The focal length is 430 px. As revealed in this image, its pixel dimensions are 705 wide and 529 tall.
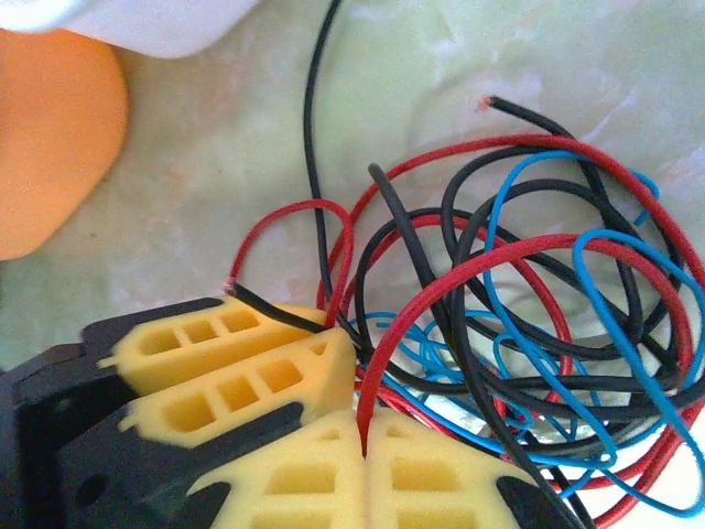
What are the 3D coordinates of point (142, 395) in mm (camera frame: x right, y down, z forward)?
(-53, 32, 106)

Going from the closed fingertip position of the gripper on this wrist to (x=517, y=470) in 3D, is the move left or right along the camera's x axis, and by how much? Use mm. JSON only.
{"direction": "right", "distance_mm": 23}

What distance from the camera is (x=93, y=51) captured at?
0.175 metres

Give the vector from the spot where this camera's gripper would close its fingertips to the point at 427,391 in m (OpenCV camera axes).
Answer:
(0.018, -0.002, 0.024)

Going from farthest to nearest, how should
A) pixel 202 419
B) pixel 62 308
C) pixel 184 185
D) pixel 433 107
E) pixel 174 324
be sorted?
pixel 62 308 > pixel 184 185 > pixel 433 107 > pixel 174 324 > pixel 202 419

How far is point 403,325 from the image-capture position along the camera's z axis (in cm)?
8.1

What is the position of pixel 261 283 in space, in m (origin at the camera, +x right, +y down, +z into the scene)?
(-0.040, 0.008, 0.183)

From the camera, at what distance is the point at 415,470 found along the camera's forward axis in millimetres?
72

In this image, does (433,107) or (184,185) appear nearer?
(433,107)

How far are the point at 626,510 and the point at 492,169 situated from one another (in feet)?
0.365

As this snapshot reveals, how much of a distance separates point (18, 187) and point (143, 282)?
6.5 centimetres

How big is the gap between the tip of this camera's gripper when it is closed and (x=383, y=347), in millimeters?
23

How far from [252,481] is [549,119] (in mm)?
126

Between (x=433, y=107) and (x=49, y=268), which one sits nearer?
(x=433, y=107)

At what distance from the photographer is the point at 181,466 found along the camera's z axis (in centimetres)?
8.2

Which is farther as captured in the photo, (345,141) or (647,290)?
(345,141)

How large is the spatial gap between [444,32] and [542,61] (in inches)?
1.30

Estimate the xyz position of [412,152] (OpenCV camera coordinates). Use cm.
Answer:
(2.0, -3.9, 15.0)

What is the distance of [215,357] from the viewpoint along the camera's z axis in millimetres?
116

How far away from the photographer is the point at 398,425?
3.24 inches

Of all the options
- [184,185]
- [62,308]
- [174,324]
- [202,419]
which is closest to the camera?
[202,419]

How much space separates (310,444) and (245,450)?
20 mm

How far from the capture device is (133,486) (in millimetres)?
78

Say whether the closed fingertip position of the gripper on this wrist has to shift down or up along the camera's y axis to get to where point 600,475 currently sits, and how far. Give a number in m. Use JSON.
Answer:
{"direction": "down", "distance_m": 0.028}

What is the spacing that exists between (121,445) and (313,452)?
4.2cm

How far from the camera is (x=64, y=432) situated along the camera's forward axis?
100 millimetres

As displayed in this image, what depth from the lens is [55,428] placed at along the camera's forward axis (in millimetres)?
99
